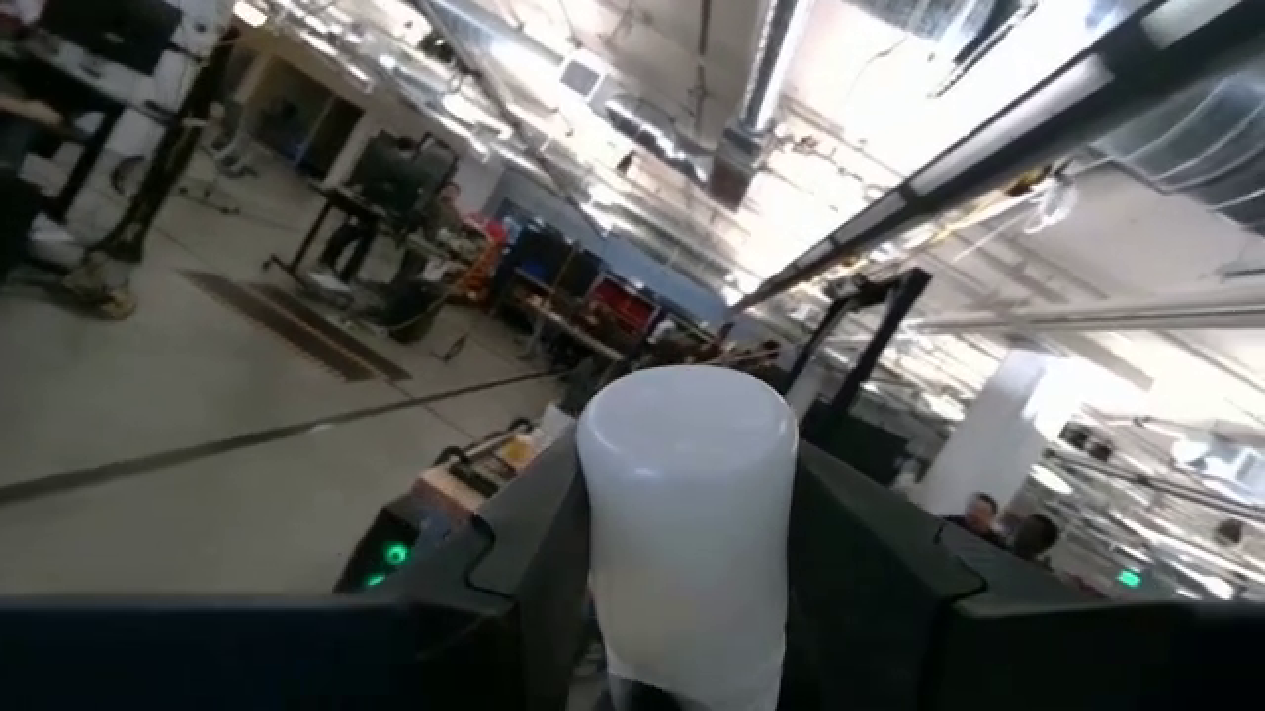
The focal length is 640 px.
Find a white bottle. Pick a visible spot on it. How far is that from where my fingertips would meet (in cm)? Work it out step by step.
Where the fingertips would meet: pixel (696, 473), depth ≈ 11.0 cm
White bottle: pixel (686, 437), depth ≈ 9.0 cm
Ahead = object depth − fingertip depth = 9.0 − 11.0 = -2.0 cm
Right of the fingertips ≈ -0.3 cm
Down from the fingertips ≈ -0.8 cm
Total distance = √(ahead² + right² + down²) = √((-2.0)² + (-0.3)² + (-0.8)²) = 2.2 cm
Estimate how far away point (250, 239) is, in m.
5.258
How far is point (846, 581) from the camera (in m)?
0.083
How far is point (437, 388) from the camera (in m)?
4.622
